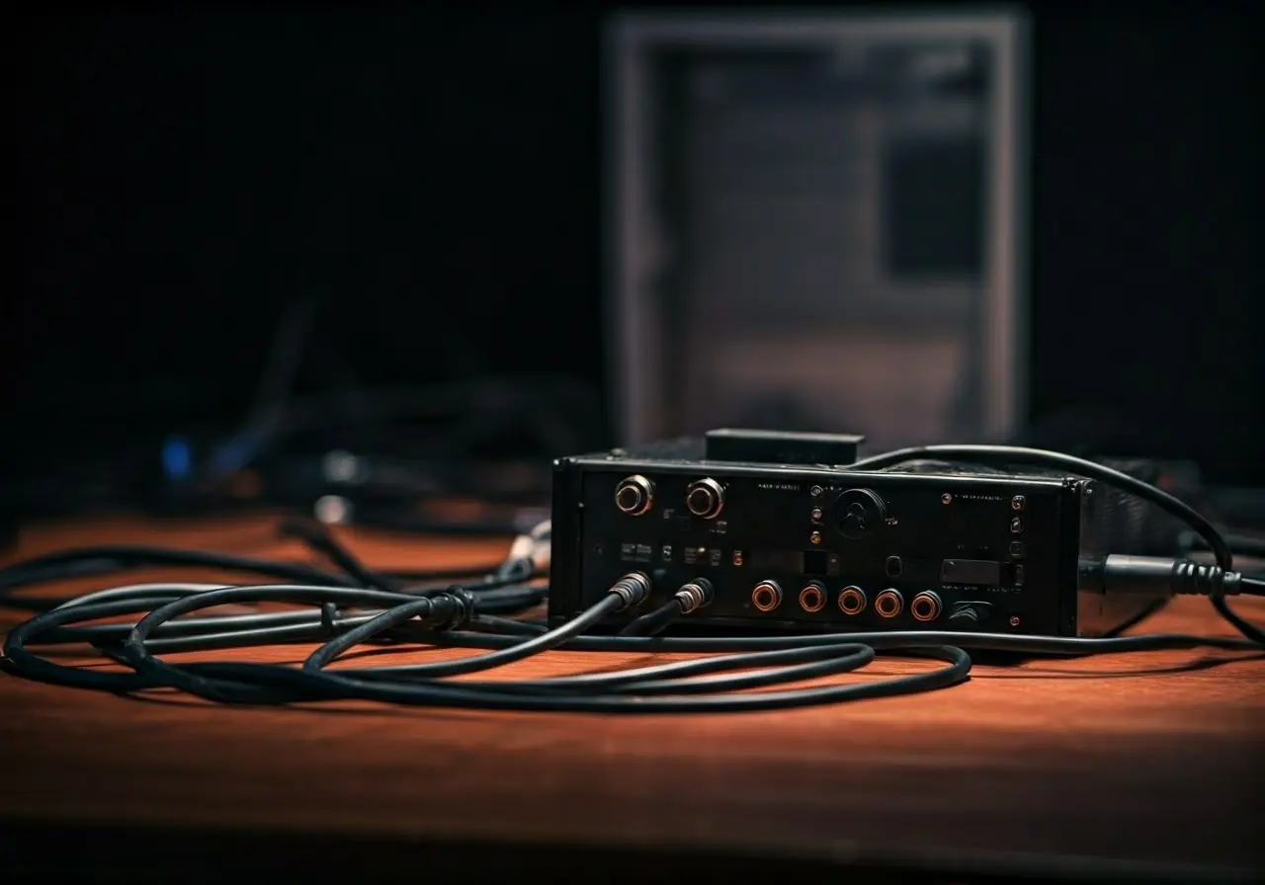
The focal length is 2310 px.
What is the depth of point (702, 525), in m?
0.770
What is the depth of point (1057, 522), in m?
0.735
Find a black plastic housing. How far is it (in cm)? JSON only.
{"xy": [838, 542], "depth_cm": 75.6}
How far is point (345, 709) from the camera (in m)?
0.695
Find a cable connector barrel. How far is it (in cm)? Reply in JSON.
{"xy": [1157, 577], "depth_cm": 75.7}
